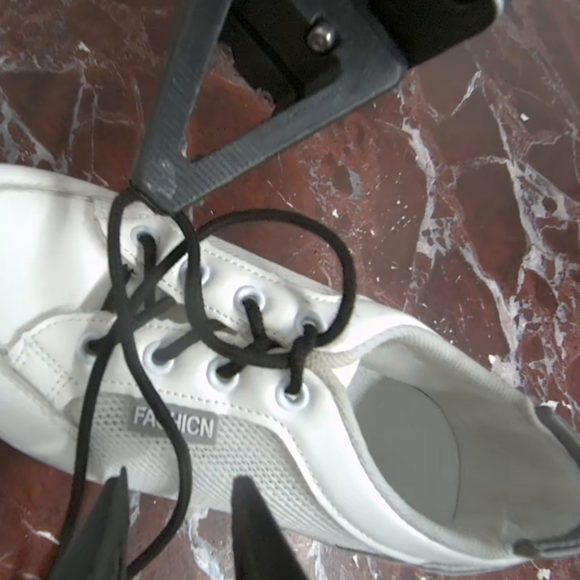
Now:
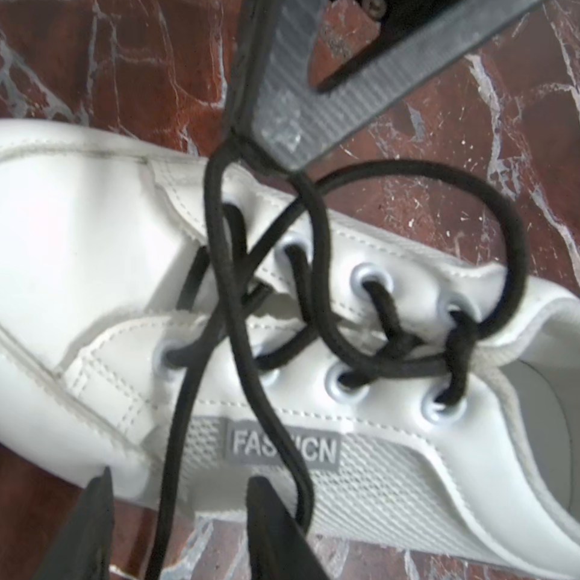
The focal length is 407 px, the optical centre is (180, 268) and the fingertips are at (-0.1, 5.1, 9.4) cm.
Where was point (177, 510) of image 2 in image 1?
[89, 468]
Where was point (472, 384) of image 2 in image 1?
[309, 378]
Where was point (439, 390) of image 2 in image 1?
[286, 382]
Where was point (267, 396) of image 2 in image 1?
[152, 381]
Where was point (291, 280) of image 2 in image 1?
[184, 293]
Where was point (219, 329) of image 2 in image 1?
[127, 326]
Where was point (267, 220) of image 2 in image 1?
[171, 248]
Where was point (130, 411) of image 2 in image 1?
[57, 385]
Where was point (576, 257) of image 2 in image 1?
[503, 309]
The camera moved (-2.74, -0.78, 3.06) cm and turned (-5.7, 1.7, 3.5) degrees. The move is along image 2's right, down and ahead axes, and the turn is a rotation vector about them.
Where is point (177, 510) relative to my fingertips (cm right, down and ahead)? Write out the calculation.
Match in image 1: (89, 468)
Lens distortion: small
Without the rotation = (89, 468) rotated by (5.7, -1.7, -3.5) degrees = (91, 426)
Disparity in x = 91 - 177 = -86 px
Pixels from centre = 91 - 180 = -89 px
Depth = (focal length × move right - pixels from centre × move ahead) / disparity = (407 × (-2.74) - (-89) × 3.06) / (-86) = (-1115.18 - (-272.34)) / (-86) = -842.84 / (-86) = 9.8 cm
Right of the camera ≈ -0.1 cm
Down from the camera ≈ 5.5 cm
Offset = (right, down, depth) - fingertips = (-0.1, 5.5, 9.8) - (-0.1, 5.1, 9.4) = (0.0, 0.4, 0.4) cm
Is that point where the fingertips would close? yes
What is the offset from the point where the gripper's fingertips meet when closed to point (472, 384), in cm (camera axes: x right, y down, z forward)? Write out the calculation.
Match in image 1: (309, 378)
Lens distortion: small
Without the rotation = (309, 378) rotated by (5.7, -1.7, -3.5) degrees = (298, 327)
Disparity in x = 298 - 472 = -174 px
Pixels from centre = 298 - 180 = 118 px
Depth = (focal length × move right - pixels from centre × move ahead) / disparity = (407 × (-2.74) - 118 × 3.06) / (-174) = (-1115.18 - 361.08) / (-174) = -1476.26 / (-174) = 8.5 cm
Right of the camera = (x - centre x) × depth / focal length = (472 - 180) × 8.5 / 407 = 6.1 cm
Down from the camera = (y - centre y) × depth / focal length = (384 - 268) × 8.5 / 407 = 2.4 cm
Offset = (right, down, depth) - fingertips = (6.1, 2.4, 8.5) - (-0.1, 5.1, 9.4) = (6.2, -2.7, -0.9) cm
Is that point where the fingertips would close? no
